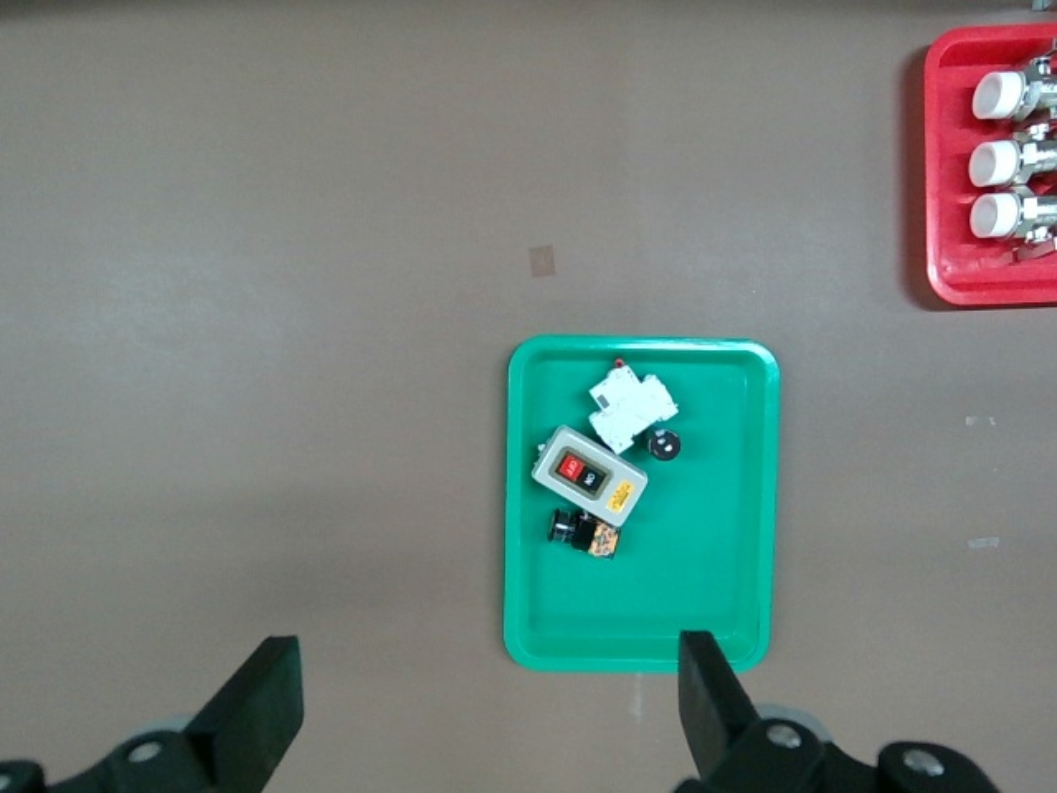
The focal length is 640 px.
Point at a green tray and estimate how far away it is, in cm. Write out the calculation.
Pixel: (691, 569)
Opposite edges: (637, 672), (645, 340)
Apparent size = sqrt((645 - 637)**2 + (672 - 340)**2) = 332 px
Real size ~ 32.9 cm
Distance = focal length * real size / apparent size = 640 * 32.9 / 332 = 63.4 cm
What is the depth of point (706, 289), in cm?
64.2
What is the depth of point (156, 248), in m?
0.637
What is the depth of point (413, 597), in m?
0.656
